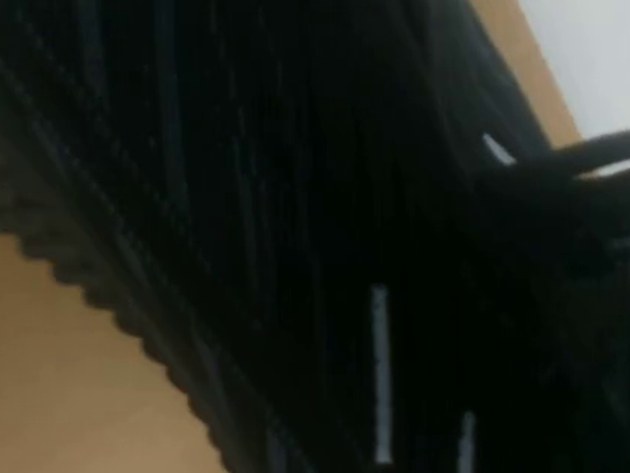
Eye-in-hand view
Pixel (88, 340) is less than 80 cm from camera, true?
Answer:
Yes.
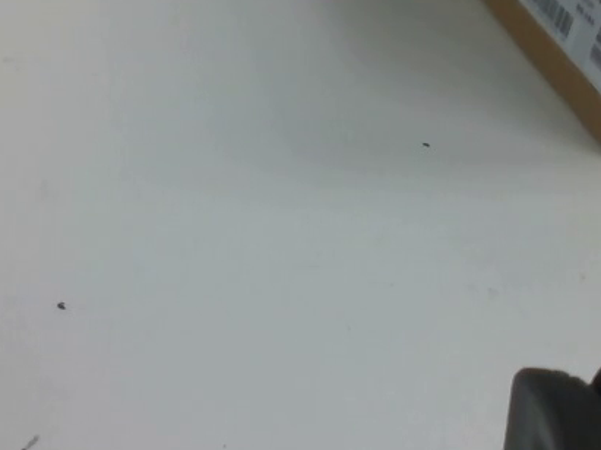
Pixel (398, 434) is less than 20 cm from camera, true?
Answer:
No.
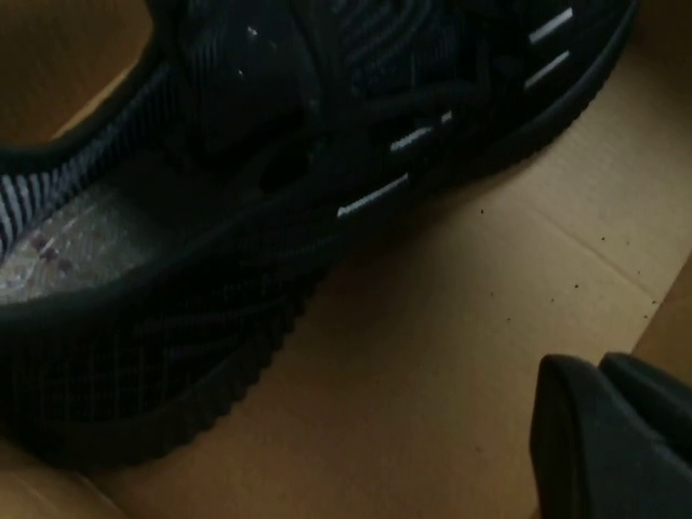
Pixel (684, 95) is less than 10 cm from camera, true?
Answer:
No.
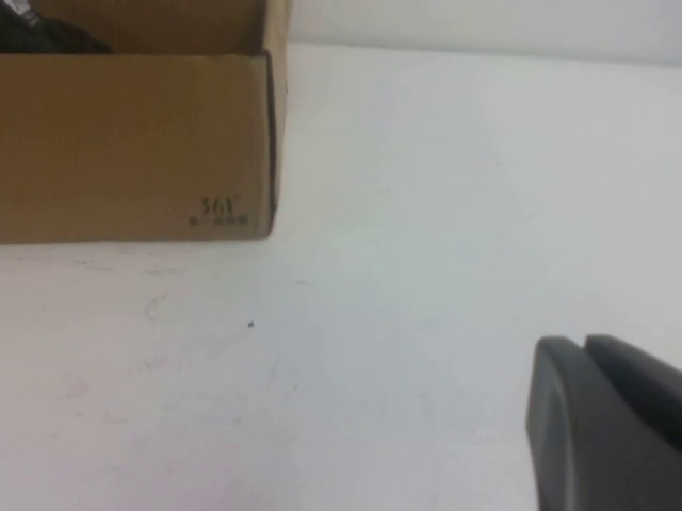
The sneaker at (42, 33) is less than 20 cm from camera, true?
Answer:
No.
